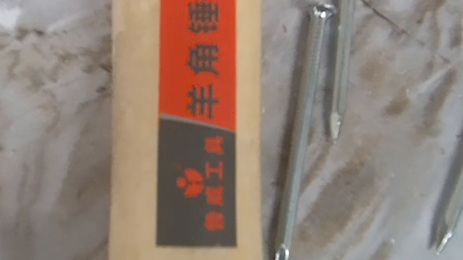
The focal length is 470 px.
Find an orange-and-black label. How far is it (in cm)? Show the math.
Location: (195, 183)
Edge pixels: (159, 76), (235, 76)
Span in the image = 235 - 159 = 76 px
True span ≈ 1.4 cm
Depth = focal length * true span / span in the image = 470 * 1.4 / 76 = 8.7 cm
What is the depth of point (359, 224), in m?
0.106
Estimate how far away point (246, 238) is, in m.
0.086
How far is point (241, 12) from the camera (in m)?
0.092
